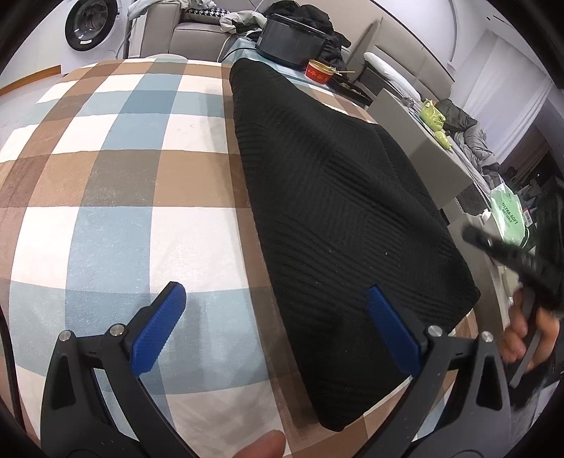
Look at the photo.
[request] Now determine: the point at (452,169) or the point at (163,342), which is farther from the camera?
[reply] point at (452,169)
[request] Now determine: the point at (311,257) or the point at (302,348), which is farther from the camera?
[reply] point at (311,257)
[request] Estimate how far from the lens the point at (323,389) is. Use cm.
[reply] 10
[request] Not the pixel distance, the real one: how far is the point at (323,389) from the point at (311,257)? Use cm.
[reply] 9
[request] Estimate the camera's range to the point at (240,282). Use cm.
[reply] 13
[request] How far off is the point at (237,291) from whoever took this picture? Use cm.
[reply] 13
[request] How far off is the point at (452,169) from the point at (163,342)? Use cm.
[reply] 89
